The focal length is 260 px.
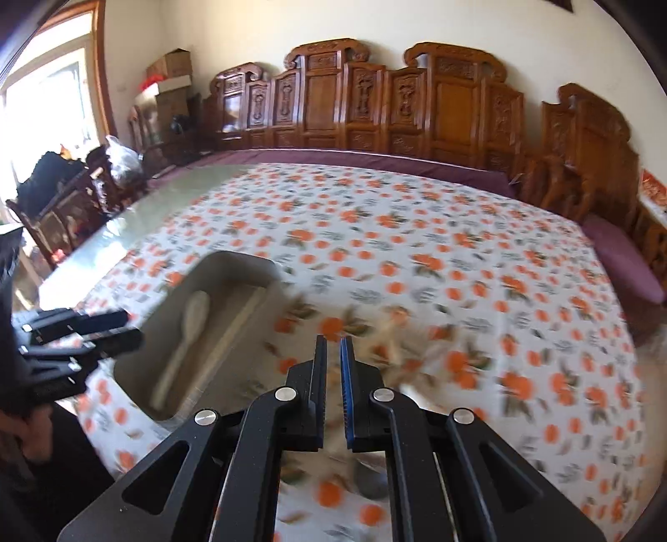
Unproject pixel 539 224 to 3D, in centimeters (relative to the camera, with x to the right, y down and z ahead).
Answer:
(47.1, -13.0, 43.1)

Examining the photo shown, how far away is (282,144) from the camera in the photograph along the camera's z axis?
1.397 m

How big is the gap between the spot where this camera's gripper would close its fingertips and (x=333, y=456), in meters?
0.119

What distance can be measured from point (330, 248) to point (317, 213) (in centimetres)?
12.0

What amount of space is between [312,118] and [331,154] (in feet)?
1.032

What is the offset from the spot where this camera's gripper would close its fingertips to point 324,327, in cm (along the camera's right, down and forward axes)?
(-0.9, 1.4, 15.0)

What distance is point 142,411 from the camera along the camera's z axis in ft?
0.647

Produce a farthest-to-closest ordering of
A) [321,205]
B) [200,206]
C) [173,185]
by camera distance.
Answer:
1. [173,185]
2. [200,206]
3. [321,205]

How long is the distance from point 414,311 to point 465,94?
47.44 inches

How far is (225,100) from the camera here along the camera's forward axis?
54.97 inches

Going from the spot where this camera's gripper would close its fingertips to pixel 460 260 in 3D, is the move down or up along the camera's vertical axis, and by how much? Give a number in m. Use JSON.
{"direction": "up", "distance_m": 0.068}

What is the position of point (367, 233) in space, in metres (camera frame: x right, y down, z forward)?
(0.057, -0.078, 0.412)

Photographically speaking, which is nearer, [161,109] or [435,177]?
[435,177]

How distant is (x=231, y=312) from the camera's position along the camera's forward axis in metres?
0.299

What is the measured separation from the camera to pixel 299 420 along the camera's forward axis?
2.85 inches

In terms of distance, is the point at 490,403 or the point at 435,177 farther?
the point at 435,177

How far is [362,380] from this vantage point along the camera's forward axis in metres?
0.093

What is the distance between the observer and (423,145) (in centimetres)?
107.2

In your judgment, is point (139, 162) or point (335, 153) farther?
point (139, 162)

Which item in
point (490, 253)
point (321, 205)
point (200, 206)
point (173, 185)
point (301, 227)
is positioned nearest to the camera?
point (490, 253)

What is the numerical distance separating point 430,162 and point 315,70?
0.840m

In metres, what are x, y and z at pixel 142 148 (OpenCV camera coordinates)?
(-1.407, -0.990, 1.328)

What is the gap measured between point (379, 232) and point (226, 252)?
240 mm

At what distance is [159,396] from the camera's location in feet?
0.678

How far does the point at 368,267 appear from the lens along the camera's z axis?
1.149ft

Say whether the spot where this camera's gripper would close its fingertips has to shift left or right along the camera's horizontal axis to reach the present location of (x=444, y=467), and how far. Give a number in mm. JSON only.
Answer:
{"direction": "right", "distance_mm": 33}

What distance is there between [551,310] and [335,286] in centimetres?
31.3
